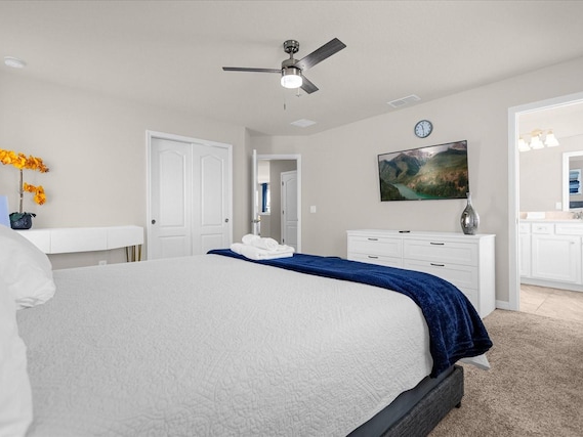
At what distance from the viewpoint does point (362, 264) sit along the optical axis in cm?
207

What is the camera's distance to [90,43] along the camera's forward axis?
102 inches

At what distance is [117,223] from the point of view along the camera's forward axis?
3787mm

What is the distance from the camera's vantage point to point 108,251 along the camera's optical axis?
3705 millimetres

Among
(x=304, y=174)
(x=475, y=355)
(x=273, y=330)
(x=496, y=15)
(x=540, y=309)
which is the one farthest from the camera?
(x=304, y=174)

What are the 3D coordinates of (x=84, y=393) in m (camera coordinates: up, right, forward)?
(-0.36, -0.43, 0.64)

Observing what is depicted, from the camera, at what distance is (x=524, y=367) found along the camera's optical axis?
2110mm

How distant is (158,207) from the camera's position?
13.8ft

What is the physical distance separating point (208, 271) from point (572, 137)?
216 inches

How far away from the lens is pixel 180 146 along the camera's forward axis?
14.4ft

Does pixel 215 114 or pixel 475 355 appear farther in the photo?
pixel 215 114

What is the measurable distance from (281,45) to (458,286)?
2.90m

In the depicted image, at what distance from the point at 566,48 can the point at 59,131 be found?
16.6ft

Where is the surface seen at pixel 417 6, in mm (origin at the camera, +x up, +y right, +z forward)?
(1474, 875, 2174)

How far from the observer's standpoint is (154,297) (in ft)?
4.43

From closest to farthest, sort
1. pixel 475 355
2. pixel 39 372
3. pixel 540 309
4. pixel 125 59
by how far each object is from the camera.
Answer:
pixel 39 372
pixel 475 355
pixel 125 59
pixel 540 309

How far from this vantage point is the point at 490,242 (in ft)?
11.0

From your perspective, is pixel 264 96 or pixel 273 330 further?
pixel 264 96

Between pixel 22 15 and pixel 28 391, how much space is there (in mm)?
2815

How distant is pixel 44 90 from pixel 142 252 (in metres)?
2.07

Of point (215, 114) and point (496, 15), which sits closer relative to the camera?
point (496, 15)

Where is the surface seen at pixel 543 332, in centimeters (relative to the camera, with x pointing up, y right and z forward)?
(-99, 219, 273)

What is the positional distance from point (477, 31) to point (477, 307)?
8.09 ft
